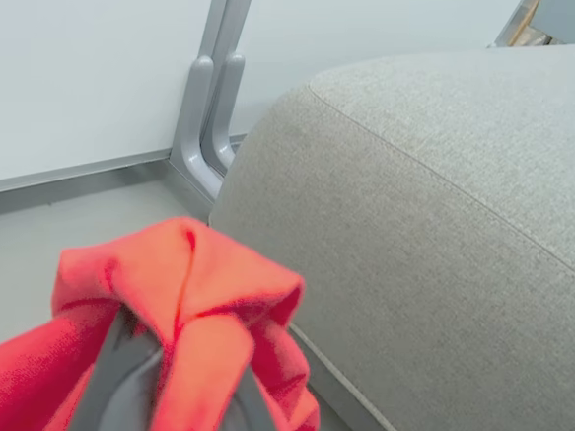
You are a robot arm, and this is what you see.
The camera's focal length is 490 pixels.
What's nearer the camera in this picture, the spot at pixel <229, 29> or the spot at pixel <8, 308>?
spot at pixel <8, 308>

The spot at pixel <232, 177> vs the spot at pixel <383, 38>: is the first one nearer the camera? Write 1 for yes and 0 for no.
1

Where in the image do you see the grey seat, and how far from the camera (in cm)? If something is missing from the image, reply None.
<512, 287>, 41 cm

